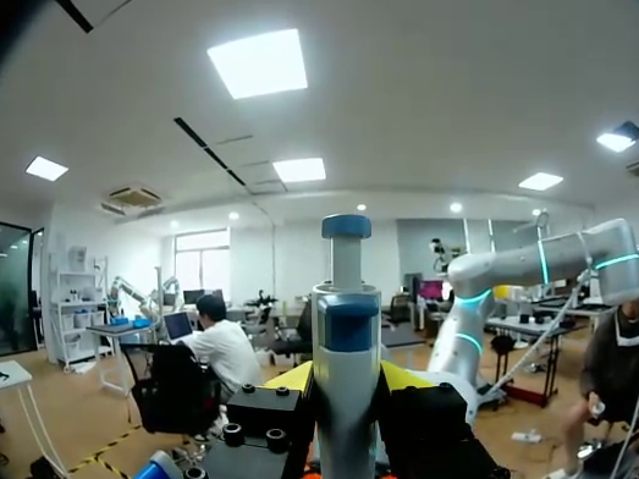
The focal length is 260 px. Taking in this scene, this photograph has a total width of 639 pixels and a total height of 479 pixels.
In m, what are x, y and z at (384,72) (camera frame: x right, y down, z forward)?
(0.433, -1.241, 1.578)

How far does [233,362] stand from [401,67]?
2431 millimetres

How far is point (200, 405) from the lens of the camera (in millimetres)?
1090

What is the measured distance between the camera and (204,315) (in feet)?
6.080

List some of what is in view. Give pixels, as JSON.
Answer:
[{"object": "pipette", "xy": [346, 328]}]

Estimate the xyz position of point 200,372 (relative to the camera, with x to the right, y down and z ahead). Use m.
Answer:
(-0.665, 0.694, 1.172)

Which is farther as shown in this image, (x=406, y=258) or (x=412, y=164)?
(x=406, y=258)

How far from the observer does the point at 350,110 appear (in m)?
2.079

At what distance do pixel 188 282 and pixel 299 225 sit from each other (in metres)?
3.028

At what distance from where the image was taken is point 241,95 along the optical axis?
5.567ft

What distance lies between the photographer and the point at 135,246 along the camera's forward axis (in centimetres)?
461.2

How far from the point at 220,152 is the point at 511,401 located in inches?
153.53

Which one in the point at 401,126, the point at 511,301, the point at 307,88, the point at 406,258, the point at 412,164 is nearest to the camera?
the point at 307,88

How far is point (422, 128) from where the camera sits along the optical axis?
2297 mm

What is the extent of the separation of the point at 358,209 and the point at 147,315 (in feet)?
12.750

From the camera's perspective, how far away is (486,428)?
4.193ft

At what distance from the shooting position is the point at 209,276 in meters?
5.554

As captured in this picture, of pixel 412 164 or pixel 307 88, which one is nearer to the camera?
pixel 307 88
